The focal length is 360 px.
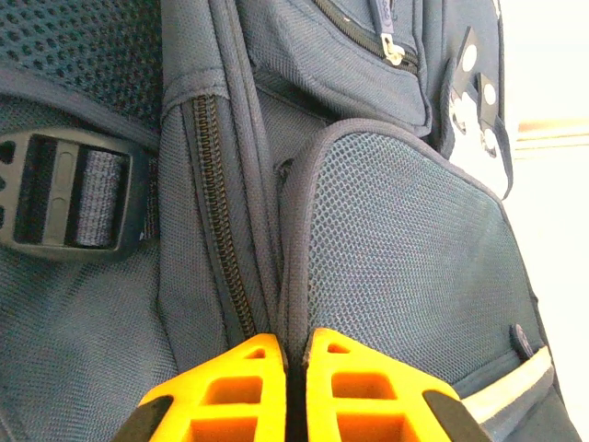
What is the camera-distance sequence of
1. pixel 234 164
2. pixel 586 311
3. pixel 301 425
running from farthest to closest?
pixel 586 311 → pixel 234 164 → pixel 301 425

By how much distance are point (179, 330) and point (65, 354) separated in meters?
0.04

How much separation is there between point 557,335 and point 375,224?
69.4 cm

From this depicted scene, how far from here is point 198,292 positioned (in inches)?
4.55

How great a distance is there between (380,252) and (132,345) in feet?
0.32

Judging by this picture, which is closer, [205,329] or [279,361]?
[279,361]

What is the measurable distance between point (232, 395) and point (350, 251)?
0.181ft

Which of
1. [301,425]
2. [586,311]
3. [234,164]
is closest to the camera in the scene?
[301,425]

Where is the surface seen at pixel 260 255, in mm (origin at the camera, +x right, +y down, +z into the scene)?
(-8, 10, 101)

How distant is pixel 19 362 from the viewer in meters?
0.12

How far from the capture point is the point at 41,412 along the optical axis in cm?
12.2

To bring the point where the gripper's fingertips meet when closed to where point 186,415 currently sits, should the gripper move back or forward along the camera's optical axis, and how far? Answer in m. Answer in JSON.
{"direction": "back", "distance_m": 0.035}

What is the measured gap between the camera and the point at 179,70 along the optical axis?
0.348ft

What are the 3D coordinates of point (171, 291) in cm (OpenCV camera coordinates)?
(-4.1, 2.4, 12.3)

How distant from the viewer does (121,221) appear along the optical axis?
0.399ft

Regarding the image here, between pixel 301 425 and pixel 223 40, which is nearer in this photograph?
pixel 301 425

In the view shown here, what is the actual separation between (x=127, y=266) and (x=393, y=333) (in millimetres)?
101

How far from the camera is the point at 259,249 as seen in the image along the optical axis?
10.1 centimetres

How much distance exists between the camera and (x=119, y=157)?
120mm

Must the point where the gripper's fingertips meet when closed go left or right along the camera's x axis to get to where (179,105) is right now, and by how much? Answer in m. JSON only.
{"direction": "left", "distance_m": 0.035}

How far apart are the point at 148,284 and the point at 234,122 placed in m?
0.07

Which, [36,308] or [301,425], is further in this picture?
[36,308]

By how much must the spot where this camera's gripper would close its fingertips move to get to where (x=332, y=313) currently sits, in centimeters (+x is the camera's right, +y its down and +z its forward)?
(1.0, -0.8, 1.2)

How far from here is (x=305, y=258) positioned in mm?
94

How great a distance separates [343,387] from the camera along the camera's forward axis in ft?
0.24

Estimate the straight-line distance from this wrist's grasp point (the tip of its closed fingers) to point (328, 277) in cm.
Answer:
2.3

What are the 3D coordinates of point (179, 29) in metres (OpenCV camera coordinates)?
(-0.033, -0.056, 0.106)
